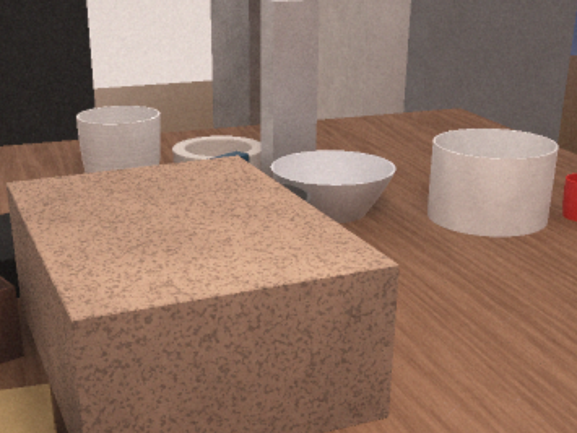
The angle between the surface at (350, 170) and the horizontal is 60°.
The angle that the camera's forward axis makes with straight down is 71°.
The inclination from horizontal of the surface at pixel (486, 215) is 90°.
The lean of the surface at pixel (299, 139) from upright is 0°.
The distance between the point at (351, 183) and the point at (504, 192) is 16 cm.
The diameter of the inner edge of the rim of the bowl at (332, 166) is 11 cm.
